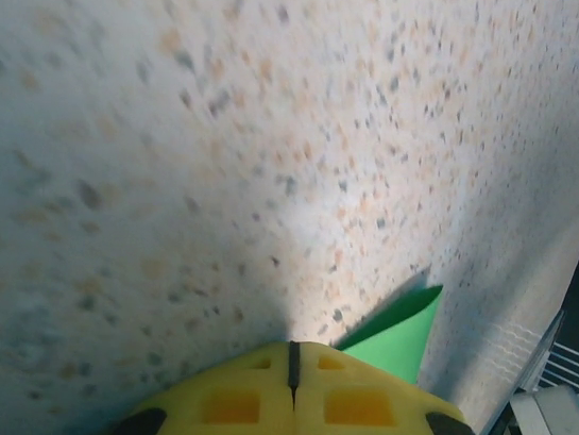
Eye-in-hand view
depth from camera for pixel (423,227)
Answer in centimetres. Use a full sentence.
Pixel (423,227) lies at roughly 13.0 centimetres from the camera.
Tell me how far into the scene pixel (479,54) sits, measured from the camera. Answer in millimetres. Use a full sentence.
The distance from the camera to pixel (479,54) is 120 millimetres.
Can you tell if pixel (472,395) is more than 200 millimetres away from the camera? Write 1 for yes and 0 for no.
1
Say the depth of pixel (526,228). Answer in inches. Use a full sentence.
The depth of pixel (526,228) is 9.7 inches.
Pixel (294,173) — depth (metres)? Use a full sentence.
From the lens, pixel (294,173) is about 0.078 metres away.
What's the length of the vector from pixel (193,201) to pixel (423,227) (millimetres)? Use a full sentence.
The direct distance between pixel (193,201) and pixel (423,227) works out to 88 millimetres.
